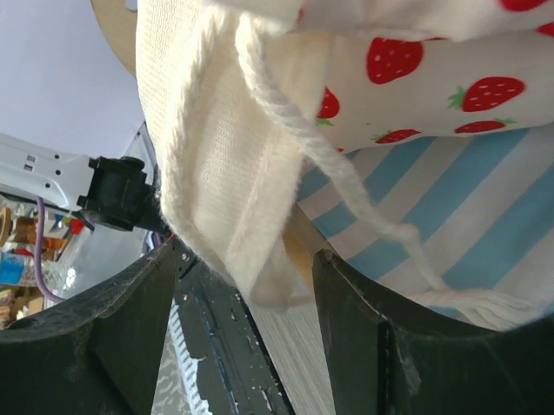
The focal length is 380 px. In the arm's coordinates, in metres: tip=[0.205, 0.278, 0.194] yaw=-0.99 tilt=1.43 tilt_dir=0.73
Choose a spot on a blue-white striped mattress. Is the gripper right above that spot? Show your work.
Blue-white striped mattress: pixel (509, 195)
Going straight down, the gripper lands at: (368, 300)
Offset right in the picture: about 0.080 m
Offset up in the picture: about 0.034 m
Picture right, in the arm's axes = (cos(yaw), sin(yaw)) = (cos(-0.99), sin(-0.99)) = (0.549, -0.836)
Picture up, in the arm's axes = (-sin(yaw), cos(yaw)) = (0.836, 0.549)
Move = offset right * picture right + offset up * picture up = 0.080 * (0.549, -0.836) + 0.034 * (0.836, 0.549) = (0.072, -0.048) m
New position = tip + move = (0.205, 0.278) + (0.072, -0.048) = (0.277, 0.230) m
Distance to move = sqrt(0.072^2 + (-0.048)^2) = 0.087 m
Lined up (within 0.02 m)? 0.087 >= 0.02, so no
